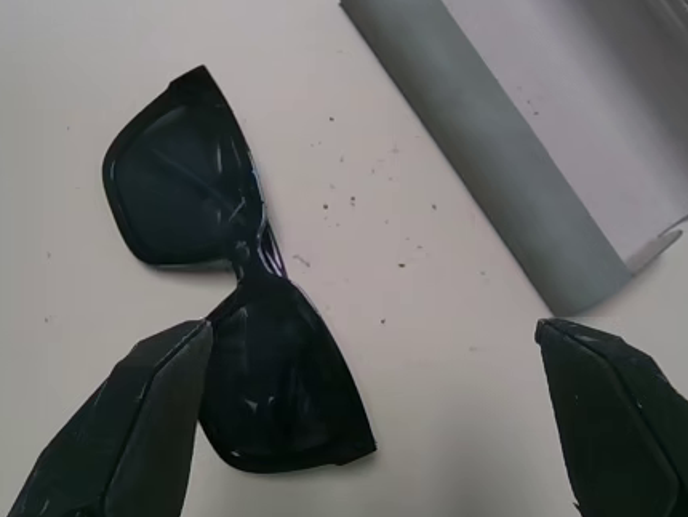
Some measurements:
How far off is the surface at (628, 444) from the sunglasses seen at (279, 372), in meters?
roughly 0.128 meters
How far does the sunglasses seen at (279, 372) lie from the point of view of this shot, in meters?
roughly 0.203 meters
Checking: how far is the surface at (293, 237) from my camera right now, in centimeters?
roughly 22.8 centimeters
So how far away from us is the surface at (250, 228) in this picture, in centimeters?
roughly 20.8 centimeters
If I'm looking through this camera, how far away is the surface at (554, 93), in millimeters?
roughly 267 millimeters
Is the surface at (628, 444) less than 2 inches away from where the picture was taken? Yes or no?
no
